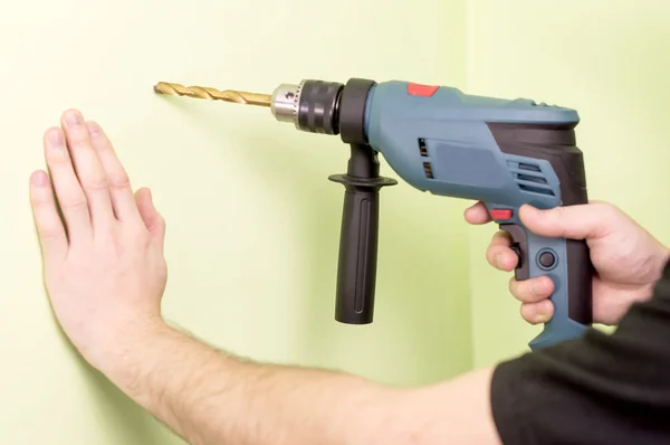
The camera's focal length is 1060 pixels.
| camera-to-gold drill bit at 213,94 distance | 32.1 in |
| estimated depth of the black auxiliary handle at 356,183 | 33.4 in |
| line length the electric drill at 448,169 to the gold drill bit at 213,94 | 7.5 in |
